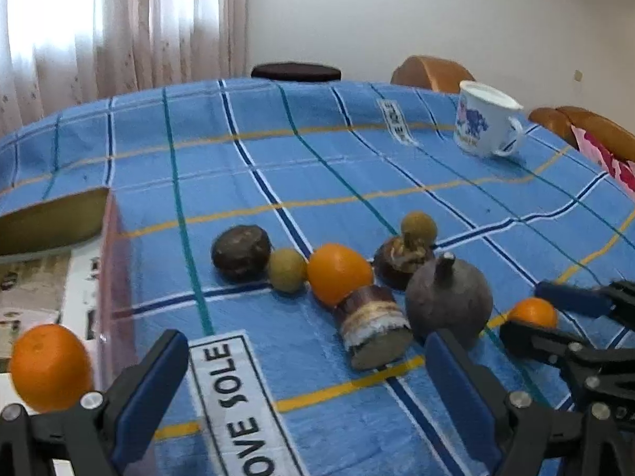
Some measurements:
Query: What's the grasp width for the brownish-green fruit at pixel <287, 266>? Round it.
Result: 2 centimetres
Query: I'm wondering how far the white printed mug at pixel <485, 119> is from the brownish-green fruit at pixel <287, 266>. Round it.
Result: 38 centimetres
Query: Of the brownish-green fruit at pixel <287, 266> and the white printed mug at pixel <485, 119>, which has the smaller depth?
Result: the brownish-green fruit
